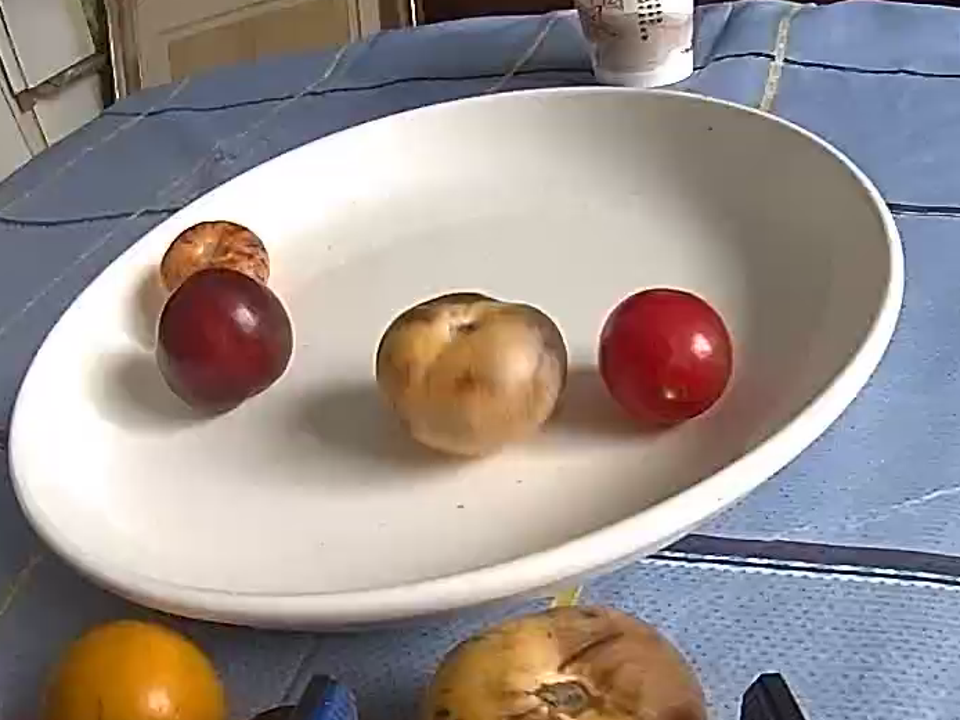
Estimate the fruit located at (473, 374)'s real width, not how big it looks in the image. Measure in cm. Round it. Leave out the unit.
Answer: 4
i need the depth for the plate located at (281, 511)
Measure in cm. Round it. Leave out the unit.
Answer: 21
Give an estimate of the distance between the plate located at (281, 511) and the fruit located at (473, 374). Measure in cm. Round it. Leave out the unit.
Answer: 6
